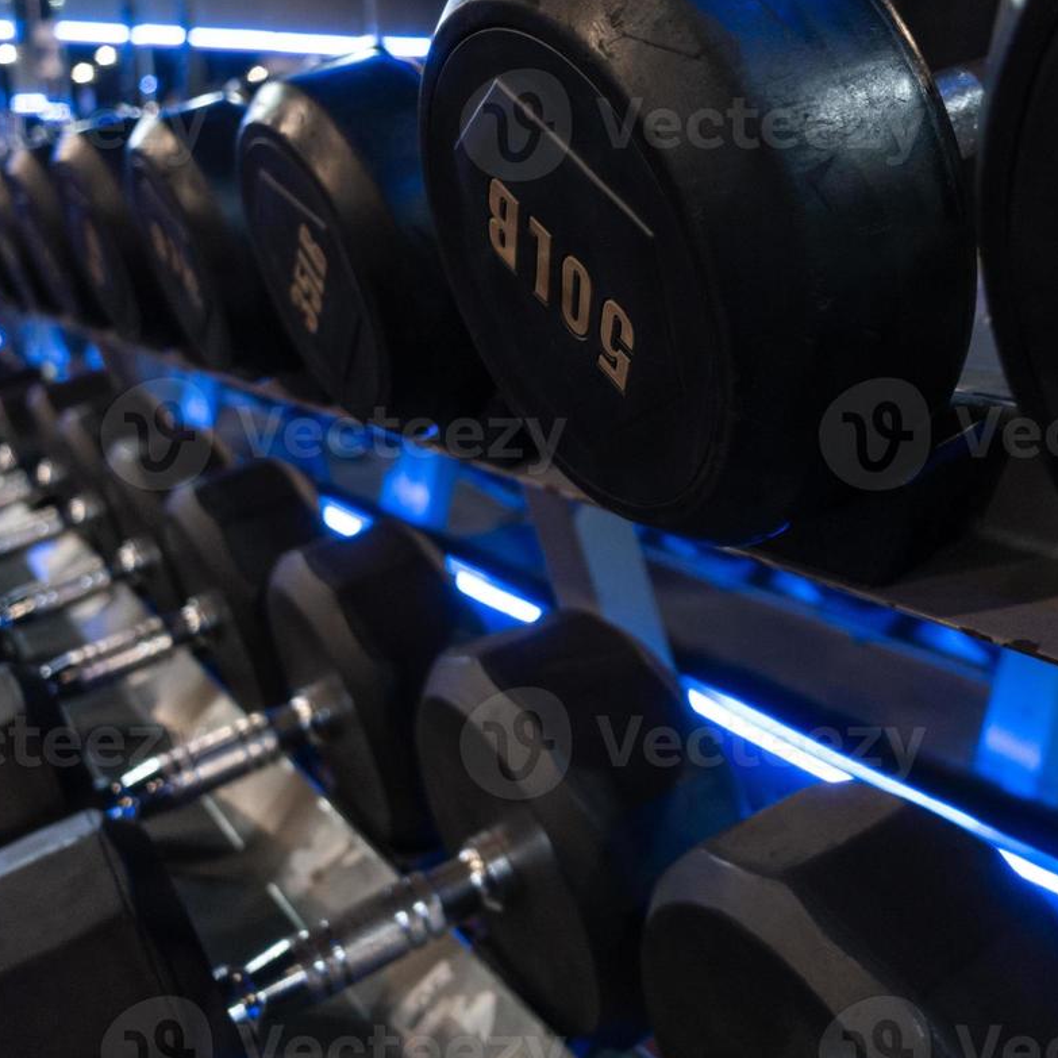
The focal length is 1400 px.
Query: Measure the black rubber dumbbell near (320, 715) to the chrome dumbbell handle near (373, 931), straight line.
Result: I get 14.6cm.
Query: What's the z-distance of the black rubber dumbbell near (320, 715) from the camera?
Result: The black rubber dumbbell near (320, 715) sits about 63.0cm away.
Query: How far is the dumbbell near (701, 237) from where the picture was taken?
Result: 29.6cm from the camera.
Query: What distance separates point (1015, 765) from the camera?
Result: Estimated at 49.6cm.
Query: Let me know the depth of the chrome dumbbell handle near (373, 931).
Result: The camera is 50.3cm from the chrome dumbbell handle near (373, 931).
